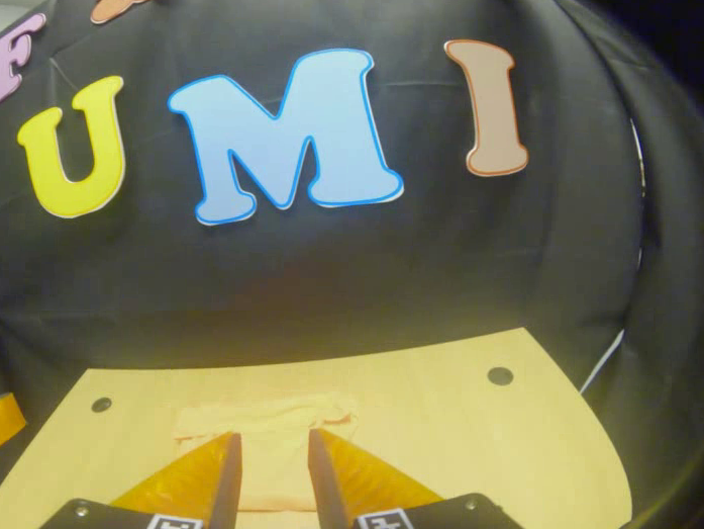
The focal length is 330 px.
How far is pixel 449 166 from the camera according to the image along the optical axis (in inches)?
22.00

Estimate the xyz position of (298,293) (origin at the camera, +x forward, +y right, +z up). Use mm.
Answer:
(619, -103, -64)

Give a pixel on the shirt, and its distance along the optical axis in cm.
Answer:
[269,428], 48.7 cm

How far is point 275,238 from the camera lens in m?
0.573

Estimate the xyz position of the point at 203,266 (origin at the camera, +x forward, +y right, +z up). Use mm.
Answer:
(575, -283, -1)

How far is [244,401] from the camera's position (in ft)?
1.825

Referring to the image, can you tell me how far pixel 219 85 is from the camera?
18.32 inches

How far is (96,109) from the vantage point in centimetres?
42.6

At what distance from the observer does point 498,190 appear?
0.587 metres

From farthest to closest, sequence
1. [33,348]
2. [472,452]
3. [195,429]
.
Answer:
[33,348], [195,429], [472,452]

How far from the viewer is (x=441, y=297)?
0.663 m

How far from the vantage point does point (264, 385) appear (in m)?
0.606

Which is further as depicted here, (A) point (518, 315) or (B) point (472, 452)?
(A) point (518, 315)

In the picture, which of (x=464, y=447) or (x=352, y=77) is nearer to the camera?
(x=464, y=447)

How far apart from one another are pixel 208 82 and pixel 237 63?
0.068 metres

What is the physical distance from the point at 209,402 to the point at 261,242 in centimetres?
38.0

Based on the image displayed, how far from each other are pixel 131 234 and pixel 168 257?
3.80 inches

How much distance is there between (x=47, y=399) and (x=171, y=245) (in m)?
0.846
